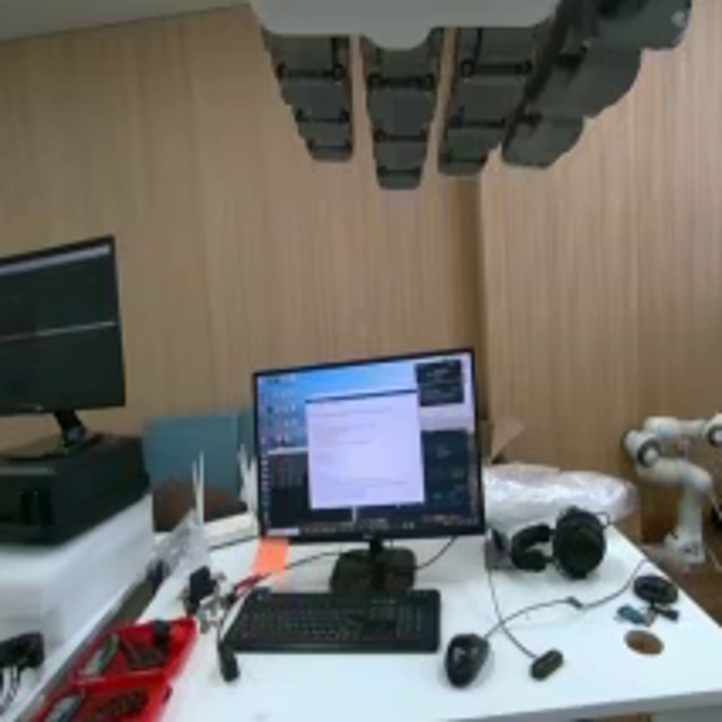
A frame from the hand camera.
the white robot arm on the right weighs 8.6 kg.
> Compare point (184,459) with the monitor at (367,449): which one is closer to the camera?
the monitor at (367,449)
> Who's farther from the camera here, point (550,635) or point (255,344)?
point (255,344)
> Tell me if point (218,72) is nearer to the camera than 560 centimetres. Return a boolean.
true
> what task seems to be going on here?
no clear task, the gripper is just above a computer desk
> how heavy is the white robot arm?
8.6 kg
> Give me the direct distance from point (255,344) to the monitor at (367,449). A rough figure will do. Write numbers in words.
one hundred seventy centimetres
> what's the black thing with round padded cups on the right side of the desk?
a pair of headphones
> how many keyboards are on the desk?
just one
